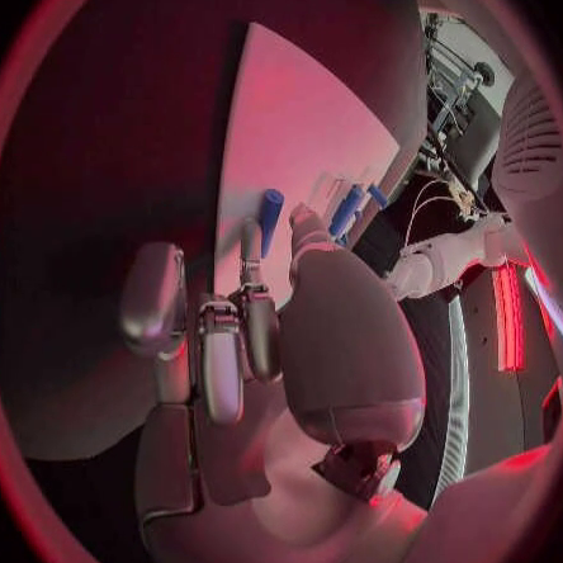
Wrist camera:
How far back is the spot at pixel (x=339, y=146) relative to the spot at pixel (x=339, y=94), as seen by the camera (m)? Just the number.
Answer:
0.045
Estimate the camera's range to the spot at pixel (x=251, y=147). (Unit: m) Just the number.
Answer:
0.086
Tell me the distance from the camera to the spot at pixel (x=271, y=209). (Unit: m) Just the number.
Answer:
0.113
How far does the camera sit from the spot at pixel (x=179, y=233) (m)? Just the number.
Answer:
0.094
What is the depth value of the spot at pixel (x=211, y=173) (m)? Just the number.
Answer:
0.083
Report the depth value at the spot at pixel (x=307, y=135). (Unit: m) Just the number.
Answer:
0.106
